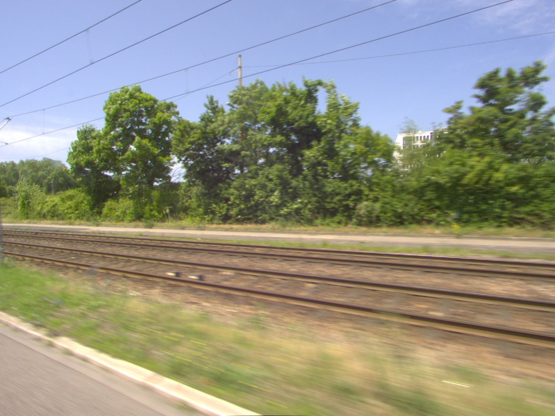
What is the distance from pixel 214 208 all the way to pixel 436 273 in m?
18.0

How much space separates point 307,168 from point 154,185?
16192 mm

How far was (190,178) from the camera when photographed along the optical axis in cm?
2612

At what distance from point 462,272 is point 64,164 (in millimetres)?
36435

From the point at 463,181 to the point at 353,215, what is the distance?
566cm

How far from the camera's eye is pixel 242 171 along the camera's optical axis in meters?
23.6

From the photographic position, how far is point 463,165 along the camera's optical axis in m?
15.4

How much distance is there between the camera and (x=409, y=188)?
17237 mm

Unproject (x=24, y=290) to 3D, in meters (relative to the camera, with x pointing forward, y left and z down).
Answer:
(5.83, 4.46, 1.40)

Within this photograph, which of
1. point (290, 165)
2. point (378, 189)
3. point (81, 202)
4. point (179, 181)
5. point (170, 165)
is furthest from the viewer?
point (81, 202)

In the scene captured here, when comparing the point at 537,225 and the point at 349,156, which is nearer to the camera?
the point at 537,225

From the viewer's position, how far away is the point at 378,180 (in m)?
17.5

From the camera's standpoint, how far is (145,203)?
28154 mm

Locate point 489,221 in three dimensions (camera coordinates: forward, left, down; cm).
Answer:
(1513, -923, 58)

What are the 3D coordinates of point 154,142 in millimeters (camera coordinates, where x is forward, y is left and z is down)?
(27387, 9982, -5114)

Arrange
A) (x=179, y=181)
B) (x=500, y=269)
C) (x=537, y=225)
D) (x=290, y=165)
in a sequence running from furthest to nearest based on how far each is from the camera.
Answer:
(x=179, y=181) > (x=290, y=165) > (x=537, y=225) > (x=500, y=269)

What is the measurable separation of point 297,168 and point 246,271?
12871 mm

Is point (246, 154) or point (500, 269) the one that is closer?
point (500, 269)

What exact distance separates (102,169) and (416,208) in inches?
1117

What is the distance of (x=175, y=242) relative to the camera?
46.8 feet

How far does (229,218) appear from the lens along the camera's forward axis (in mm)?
23680

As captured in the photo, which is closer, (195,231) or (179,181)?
(195,231)

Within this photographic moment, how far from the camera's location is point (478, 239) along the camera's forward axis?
14.3 meters
